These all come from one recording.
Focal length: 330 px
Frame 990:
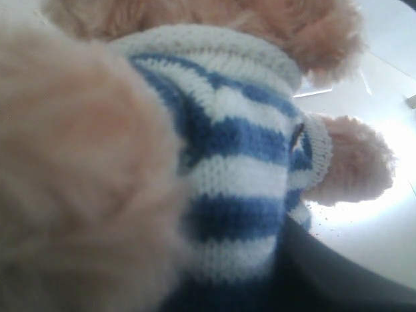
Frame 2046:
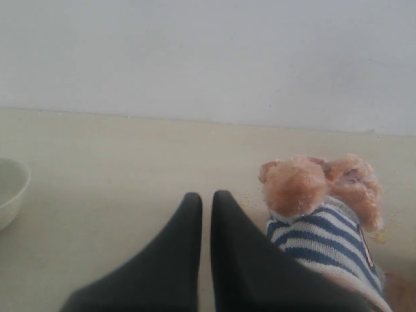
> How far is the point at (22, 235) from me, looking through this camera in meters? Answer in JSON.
{"estimate_m": 0.381}
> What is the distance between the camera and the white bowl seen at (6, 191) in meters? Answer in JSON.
{"estimate_m": 0.421}
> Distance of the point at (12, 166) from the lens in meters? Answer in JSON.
{"estimate_m": 0.415}
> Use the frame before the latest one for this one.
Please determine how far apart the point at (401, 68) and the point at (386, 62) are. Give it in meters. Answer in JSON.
{"estimate_m": 0.159}
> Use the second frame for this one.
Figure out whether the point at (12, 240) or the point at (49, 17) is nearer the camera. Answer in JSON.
{"estimate": "point at (12, 240)"}
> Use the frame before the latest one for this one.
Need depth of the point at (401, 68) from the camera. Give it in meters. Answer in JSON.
{"estimate_m": 1.374}
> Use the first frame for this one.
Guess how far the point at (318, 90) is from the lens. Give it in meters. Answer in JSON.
{"estimate_m": 0.688}
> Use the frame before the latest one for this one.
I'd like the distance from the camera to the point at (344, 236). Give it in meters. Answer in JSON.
{"estimate_m": 0.541}
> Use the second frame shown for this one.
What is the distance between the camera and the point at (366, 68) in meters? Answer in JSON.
{"estimate_m": 0.638}
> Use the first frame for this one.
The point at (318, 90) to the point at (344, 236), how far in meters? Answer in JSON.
{"estimate_m": 0.305}
